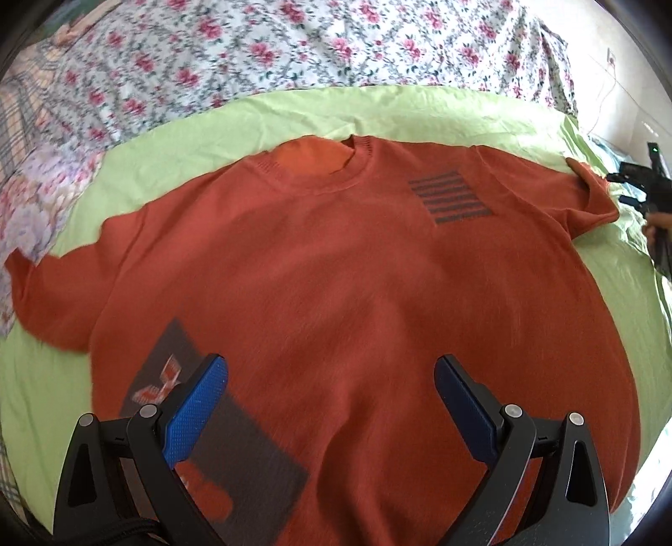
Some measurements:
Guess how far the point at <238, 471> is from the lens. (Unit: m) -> 0.126m
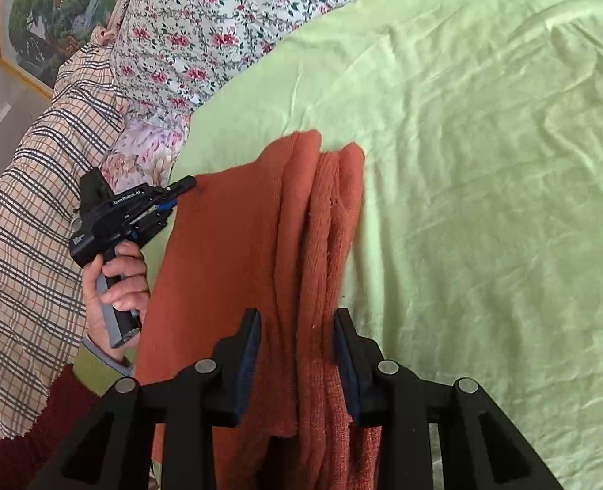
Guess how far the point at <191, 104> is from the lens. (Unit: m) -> 0.596m
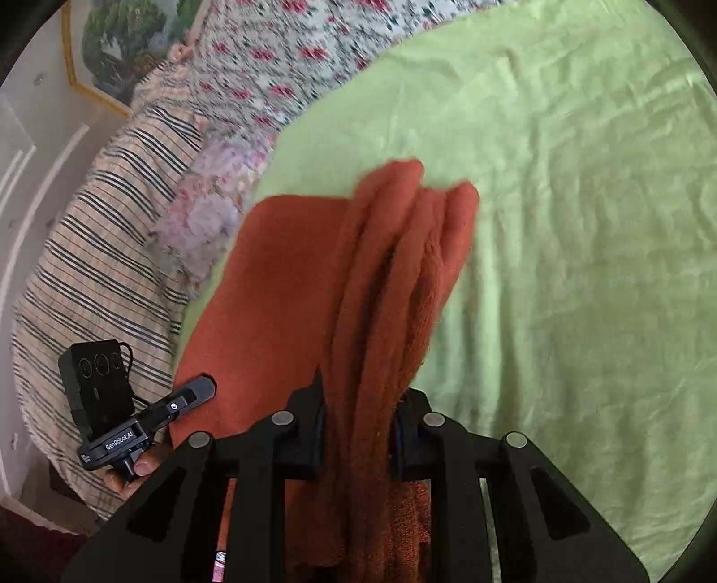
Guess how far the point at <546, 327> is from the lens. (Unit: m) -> 0.104m
